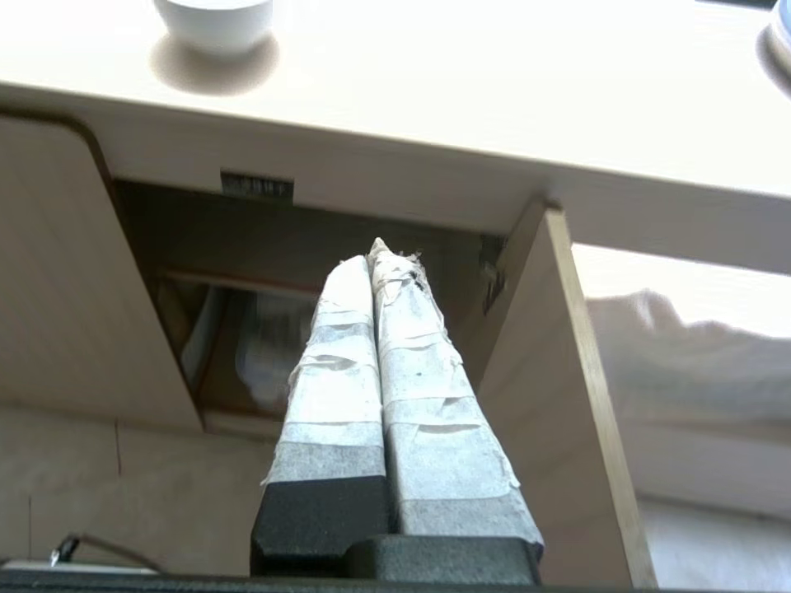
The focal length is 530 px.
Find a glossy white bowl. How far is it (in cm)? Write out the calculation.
Position in the image: (221, 25)
Endpoints: (168, 28), (269, 28)
Span in the image = 269 - 168 = 101 px
Actual span ≈ 7.6 cm
Distance = focal length * actual span / span in the image = 530 * 7.6 / 101 = 39.9 cm
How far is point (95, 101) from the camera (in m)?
0.41
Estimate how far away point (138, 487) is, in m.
1.13
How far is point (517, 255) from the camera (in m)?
0.47
